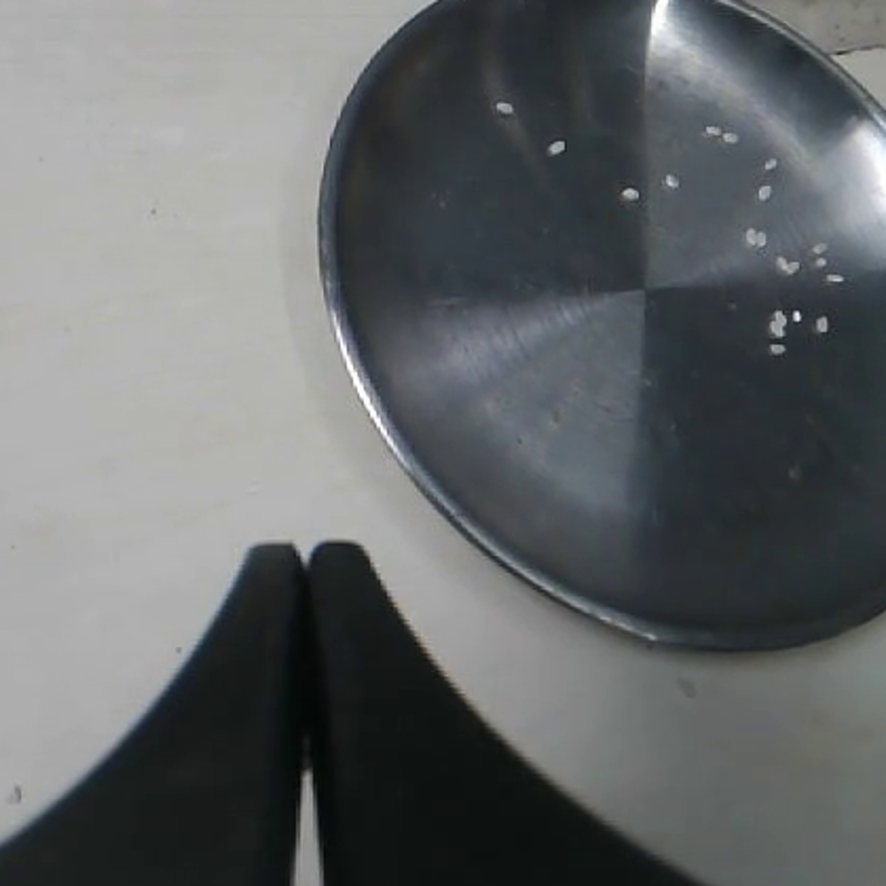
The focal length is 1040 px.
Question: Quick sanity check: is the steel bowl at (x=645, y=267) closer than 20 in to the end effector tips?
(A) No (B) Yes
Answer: B

